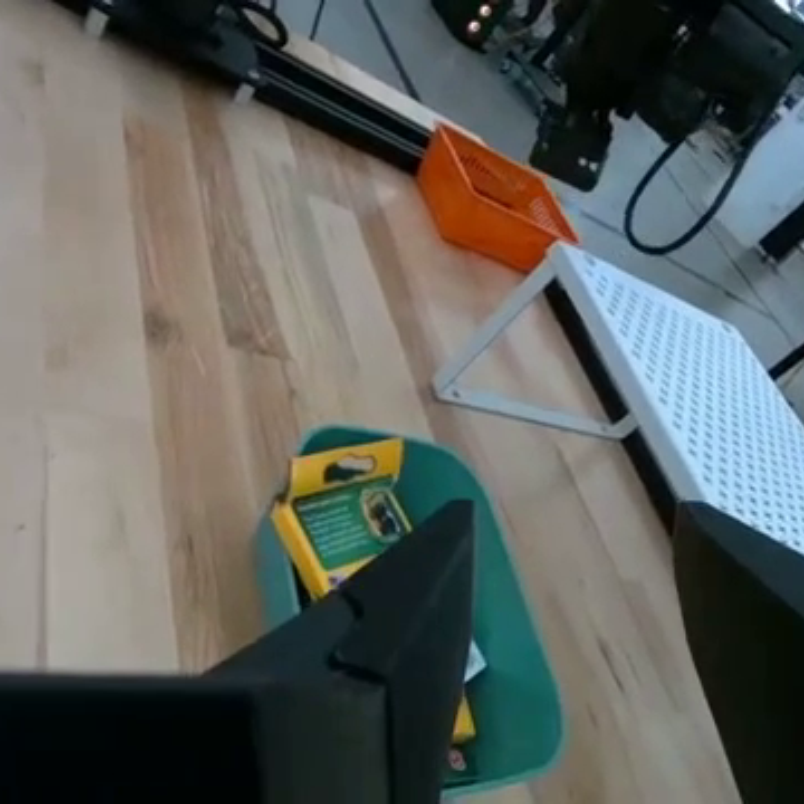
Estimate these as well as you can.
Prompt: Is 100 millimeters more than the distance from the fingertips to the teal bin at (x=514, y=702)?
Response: No.

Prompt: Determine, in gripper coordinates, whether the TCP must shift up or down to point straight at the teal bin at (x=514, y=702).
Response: Down.

